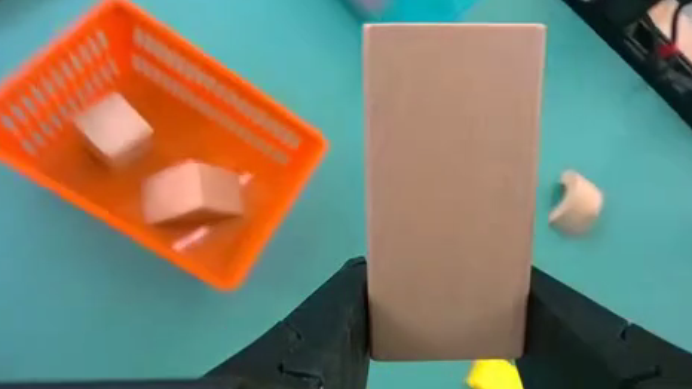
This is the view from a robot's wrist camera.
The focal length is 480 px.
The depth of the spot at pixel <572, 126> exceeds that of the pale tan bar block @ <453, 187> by 383 millimeters.
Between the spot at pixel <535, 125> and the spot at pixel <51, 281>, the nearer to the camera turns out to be the spot at pixel <535, 125>.
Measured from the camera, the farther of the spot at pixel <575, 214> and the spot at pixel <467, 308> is the spot at pixel <575, 214>.
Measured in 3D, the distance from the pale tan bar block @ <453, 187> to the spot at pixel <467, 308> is 23 millimeters.
